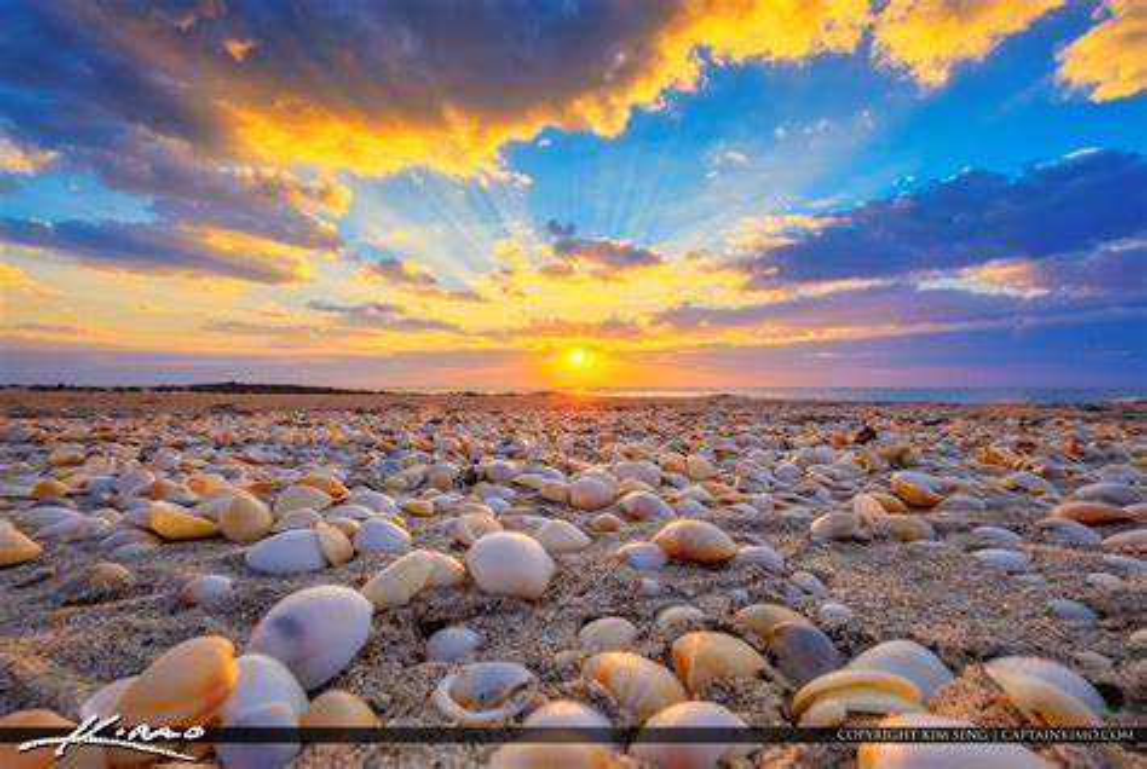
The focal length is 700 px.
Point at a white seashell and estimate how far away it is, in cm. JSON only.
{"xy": [315, 632], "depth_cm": 23.4}
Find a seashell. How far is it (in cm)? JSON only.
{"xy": [855, 685], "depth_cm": 20.6}
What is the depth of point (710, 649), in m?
0.230
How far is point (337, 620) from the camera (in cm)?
24.0
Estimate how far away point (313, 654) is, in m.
0.231
